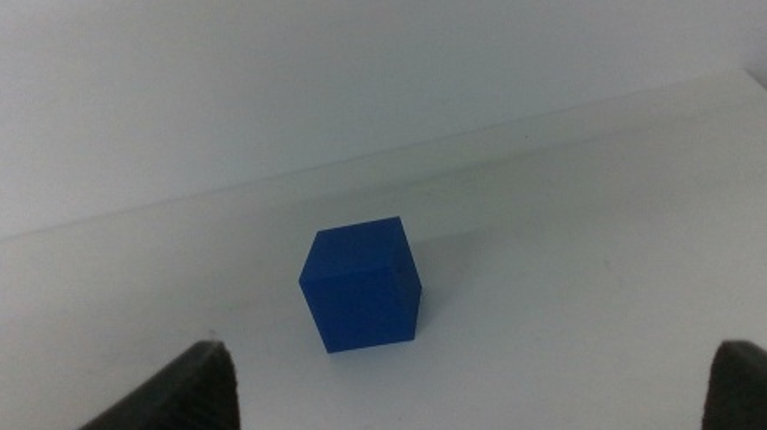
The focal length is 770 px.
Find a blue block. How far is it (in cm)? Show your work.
Position in the image: (359, 282)
Edge pixels: (349, 227), (371, 346)
Span in pixels = √((371 - 349)² + (346 - 227)²) = 121 px
Real span ≈ 6.7 cm
Distance from the camera = focal length · real span / span in pixels = 770 · 6.7 / 121 = 42.6 cm
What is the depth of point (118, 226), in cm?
64.6
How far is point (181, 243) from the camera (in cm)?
59.3
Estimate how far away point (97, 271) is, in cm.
58.5
